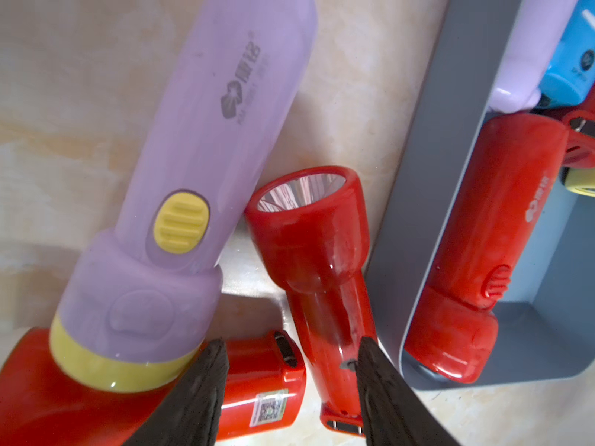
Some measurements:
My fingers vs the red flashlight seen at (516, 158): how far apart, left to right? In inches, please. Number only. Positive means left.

-4.0

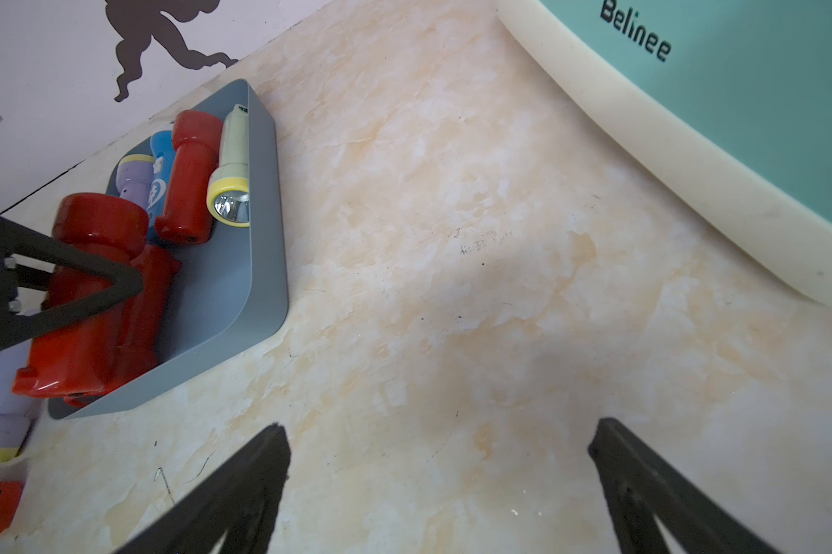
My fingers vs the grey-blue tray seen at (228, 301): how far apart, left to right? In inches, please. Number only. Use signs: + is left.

7.3

